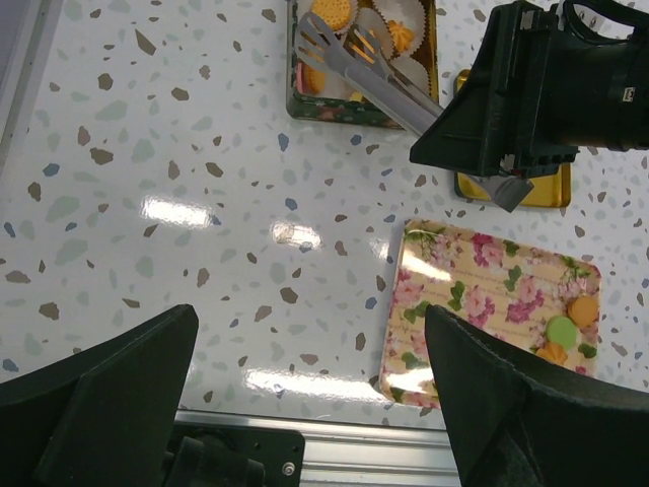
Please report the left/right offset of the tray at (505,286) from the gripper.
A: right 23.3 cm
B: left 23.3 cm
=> A
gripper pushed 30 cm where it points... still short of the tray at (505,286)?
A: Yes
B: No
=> B
